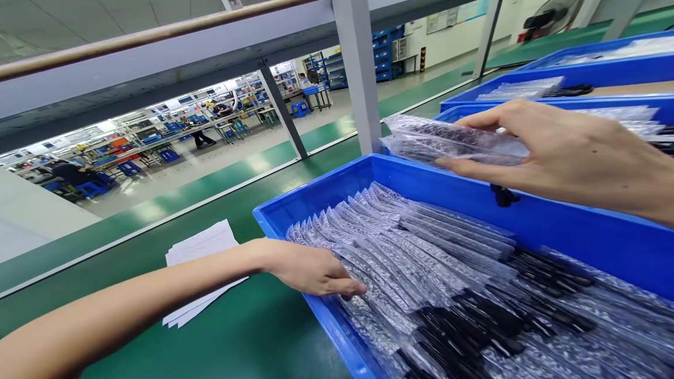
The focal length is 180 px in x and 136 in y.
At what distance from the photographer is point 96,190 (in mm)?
3195

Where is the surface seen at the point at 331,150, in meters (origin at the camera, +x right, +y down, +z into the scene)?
(-0.028, -0.274, 0.991)

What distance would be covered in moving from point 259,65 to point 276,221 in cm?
72.1

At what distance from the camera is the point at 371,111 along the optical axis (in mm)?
447

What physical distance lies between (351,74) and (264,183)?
607 millimetres

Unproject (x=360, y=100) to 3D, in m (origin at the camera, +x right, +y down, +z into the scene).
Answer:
(0.051, -0.262, 0.426)

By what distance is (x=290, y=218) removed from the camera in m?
0.46

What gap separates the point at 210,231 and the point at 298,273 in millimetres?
537

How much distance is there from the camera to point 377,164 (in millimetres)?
500

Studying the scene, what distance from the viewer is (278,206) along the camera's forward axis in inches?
16.23

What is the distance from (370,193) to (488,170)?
326 mm

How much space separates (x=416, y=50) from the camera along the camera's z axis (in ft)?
17.83

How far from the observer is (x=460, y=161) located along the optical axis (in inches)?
8.55

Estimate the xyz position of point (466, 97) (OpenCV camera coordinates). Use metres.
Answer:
(0.446, -0.444, 0.799)

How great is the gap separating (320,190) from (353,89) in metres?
0.30

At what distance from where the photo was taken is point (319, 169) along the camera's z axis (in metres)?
0.86

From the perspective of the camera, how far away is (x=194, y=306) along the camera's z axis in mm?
359
